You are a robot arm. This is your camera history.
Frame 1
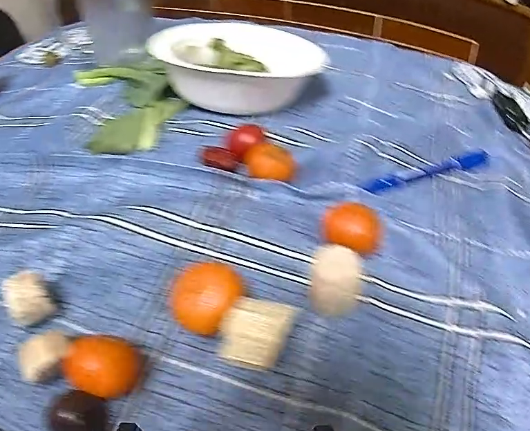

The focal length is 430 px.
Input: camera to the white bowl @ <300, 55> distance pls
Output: 0.380 m
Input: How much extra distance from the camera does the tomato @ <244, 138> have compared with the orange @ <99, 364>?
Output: 0.139 m
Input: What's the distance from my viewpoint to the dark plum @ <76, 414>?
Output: 0.145 m
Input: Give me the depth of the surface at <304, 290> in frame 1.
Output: 0.224 m
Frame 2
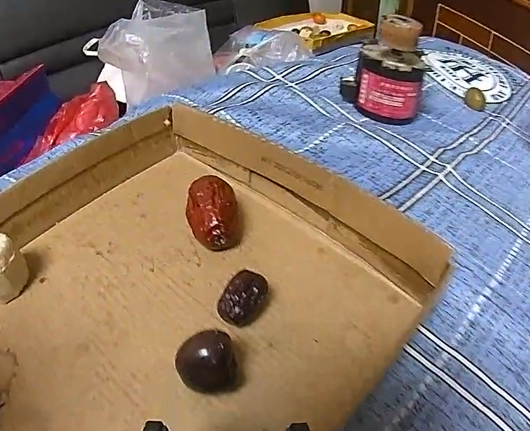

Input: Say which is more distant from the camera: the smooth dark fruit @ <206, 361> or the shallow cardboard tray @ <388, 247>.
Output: the shallow cardboard tray
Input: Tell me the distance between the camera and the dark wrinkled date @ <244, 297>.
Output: 0.182 m
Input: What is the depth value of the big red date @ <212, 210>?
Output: 0.216 m
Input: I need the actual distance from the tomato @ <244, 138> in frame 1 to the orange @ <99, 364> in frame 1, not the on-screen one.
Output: 0.190 m
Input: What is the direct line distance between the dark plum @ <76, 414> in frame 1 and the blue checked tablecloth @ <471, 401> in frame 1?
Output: 0.182 m
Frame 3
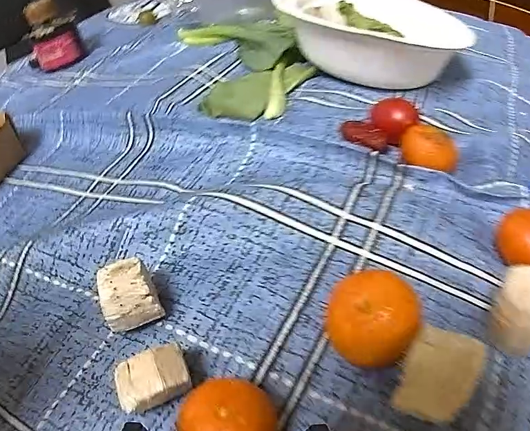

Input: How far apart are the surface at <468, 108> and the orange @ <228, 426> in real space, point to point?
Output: 0.271 m
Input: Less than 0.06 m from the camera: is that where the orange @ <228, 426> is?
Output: no
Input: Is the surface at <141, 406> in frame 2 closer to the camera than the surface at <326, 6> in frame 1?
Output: yes
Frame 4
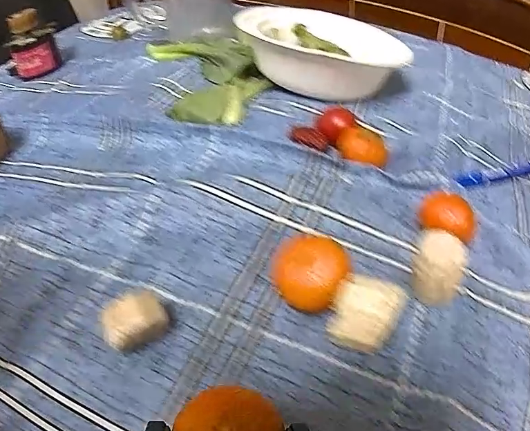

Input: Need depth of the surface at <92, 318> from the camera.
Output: 0.191 m
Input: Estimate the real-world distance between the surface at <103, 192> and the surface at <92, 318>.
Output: 0.098 m
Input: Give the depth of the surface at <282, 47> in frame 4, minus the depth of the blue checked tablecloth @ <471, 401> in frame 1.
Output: 0.137 m
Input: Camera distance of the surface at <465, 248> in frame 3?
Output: 0.185 m
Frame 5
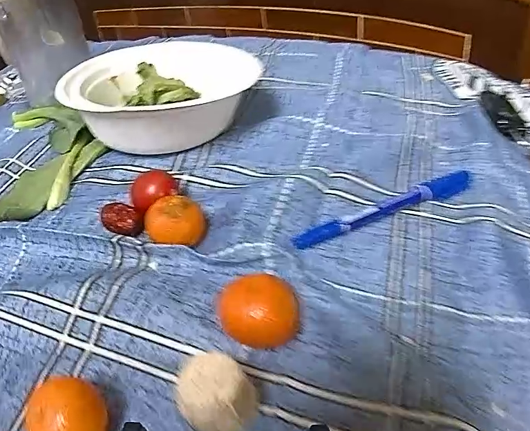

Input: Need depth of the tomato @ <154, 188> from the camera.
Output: 0.239 m
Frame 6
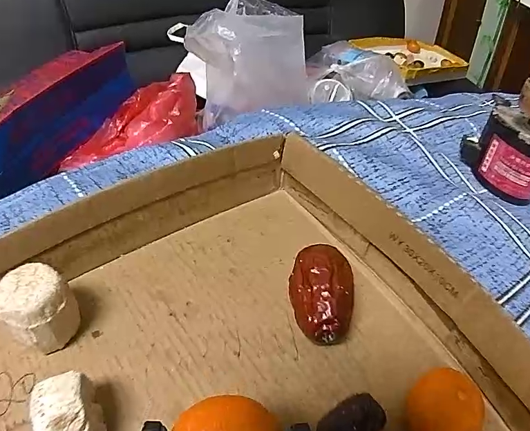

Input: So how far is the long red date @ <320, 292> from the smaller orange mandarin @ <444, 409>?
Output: 0.067 m
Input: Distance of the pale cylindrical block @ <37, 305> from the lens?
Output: 0.141 m
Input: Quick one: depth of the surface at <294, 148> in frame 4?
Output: 0.282 m
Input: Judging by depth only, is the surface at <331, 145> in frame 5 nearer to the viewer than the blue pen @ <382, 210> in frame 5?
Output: no
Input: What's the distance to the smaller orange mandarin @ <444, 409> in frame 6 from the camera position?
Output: 0.133 m
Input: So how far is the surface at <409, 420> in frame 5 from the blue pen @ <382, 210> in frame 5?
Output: 0.127 m
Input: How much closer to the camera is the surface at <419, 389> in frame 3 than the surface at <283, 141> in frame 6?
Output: 0.111 m
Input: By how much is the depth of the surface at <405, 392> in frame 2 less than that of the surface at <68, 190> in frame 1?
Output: 0.119 m
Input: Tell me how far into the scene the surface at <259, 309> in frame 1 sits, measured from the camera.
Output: 0.182 m
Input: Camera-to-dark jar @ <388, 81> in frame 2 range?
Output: 0.320 m
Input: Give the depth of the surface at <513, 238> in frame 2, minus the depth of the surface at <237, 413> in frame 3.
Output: 0.135 m
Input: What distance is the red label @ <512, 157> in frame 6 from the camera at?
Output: 0.262 m
